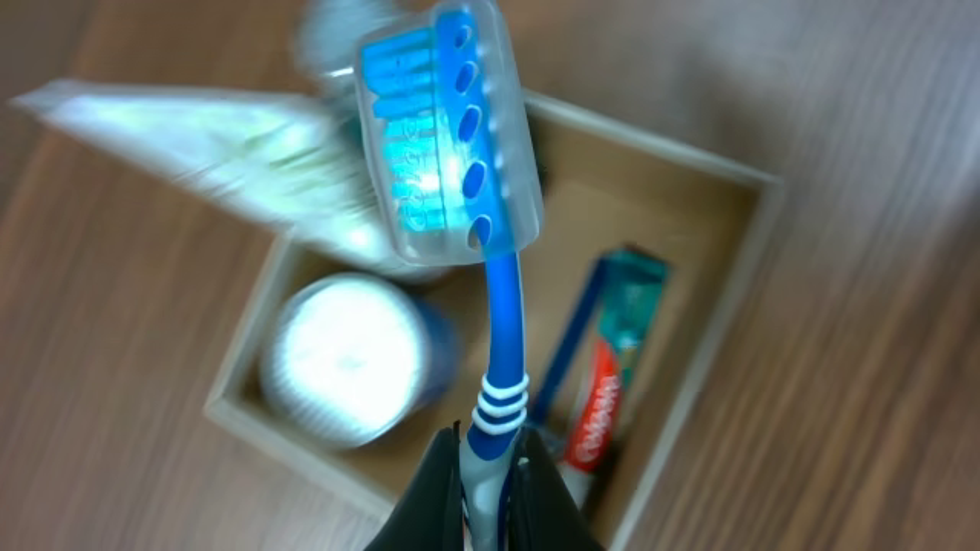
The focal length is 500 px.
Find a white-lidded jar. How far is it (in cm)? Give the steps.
Position in the image: (345, 360)
Edges: (316, 439), (397, 288)
Size in pixels = √((397 − 316)² + (439 − 288)²) = 171 px
Real size ≈ 8.0 cm
Distance = focal length × real size ÷ size in pixels = 500 × 8.0 ÷ 171 = 23.4 cm
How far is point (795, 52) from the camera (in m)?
0.28
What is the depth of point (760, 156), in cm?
28.4
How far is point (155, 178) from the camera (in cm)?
37.7
